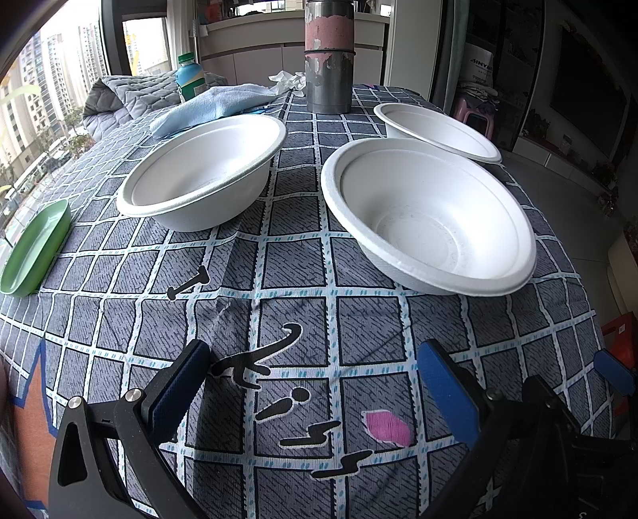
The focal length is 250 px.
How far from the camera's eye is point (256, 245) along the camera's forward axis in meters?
0.158

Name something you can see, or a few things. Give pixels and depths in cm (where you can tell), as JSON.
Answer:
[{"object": "tall worn flask", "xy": [329, 60], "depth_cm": 24.3}, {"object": "green plate", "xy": [38, 248]}, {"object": "bottle", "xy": [191, 80], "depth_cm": 30.9}, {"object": "checked tablecloth", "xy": [295, 256], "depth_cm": 15.3}, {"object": "blue towel", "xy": [215, 106], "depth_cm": 30.2}]

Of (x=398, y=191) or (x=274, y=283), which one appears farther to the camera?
(x=398, y=191)

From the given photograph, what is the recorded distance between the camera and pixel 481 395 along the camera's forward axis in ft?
0.204

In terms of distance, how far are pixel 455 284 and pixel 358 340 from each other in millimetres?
58

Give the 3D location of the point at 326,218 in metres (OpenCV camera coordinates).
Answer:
(0.010, -0.038, 0.172)

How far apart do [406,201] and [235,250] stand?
0.430 feet

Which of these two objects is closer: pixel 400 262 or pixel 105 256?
pixel 400 262

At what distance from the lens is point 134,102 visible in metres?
0.547

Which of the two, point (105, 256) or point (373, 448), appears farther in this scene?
point (105, 256)

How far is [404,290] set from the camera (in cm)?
14.0

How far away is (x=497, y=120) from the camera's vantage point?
4.185ft

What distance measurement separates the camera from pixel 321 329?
0.414 ft

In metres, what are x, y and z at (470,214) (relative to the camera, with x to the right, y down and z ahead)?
(0.121, -0.043, 0.156)

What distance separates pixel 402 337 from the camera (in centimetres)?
12.4

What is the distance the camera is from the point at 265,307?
13.3cm

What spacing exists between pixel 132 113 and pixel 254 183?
91.3cm

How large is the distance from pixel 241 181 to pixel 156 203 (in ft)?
0.288
